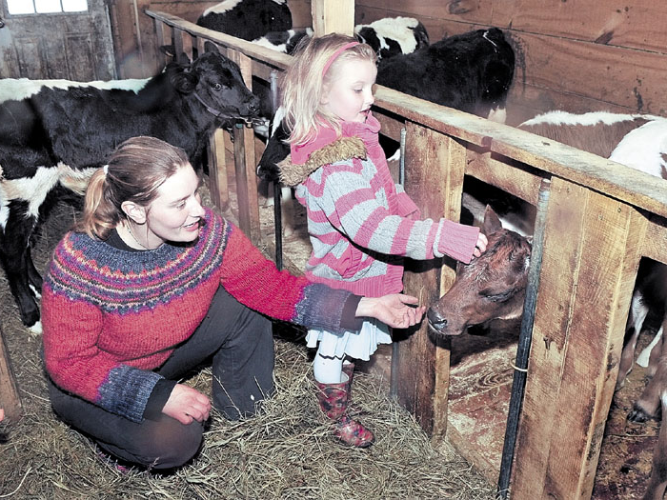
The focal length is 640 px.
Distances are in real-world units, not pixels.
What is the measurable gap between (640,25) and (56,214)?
496cm

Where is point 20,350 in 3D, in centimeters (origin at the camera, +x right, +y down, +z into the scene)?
(-182, 59, 373)

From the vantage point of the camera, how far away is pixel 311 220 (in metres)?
2.47

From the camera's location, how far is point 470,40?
589 cm

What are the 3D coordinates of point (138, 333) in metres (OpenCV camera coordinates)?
(-0.71, 0.31, 2.35)

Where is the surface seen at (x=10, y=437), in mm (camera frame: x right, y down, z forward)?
(-1447, 840, 2875)

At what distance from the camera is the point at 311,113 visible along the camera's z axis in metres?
2.32

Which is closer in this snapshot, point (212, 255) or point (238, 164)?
point (212, 255)

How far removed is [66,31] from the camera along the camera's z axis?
28.4ft

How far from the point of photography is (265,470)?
2.59 metres

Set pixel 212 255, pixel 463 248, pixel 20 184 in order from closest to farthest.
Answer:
pixel 463 248
pixel 212 255
pixel 20 184

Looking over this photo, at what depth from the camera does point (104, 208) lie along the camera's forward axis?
2.23m

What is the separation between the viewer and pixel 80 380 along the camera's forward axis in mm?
2197

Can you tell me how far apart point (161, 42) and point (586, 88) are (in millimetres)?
4541

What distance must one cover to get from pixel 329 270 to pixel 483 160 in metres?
0.76

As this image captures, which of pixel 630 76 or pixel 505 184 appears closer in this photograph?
pixel 505 184

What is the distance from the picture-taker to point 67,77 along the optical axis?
886 centimetres

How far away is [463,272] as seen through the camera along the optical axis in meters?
2.59

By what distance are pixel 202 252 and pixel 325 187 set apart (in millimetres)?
556

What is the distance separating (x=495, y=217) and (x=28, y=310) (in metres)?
2.97

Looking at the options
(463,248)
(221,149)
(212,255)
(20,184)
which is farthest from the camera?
(221,149)

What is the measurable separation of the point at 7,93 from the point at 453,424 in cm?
360

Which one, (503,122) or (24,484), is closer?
(24,484)
